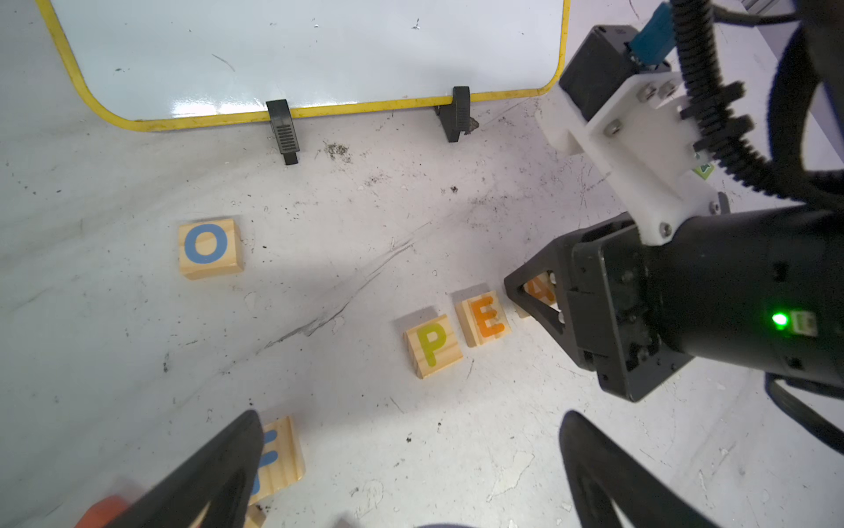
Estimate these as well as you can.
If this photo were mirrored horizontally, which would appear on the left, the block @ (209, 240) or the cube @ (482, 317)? the cube
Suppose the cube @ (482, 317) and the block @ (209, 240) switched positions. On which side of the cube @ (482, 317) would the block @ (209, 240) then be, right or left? right
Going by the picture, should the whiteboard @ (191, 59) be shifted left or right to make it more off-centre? left
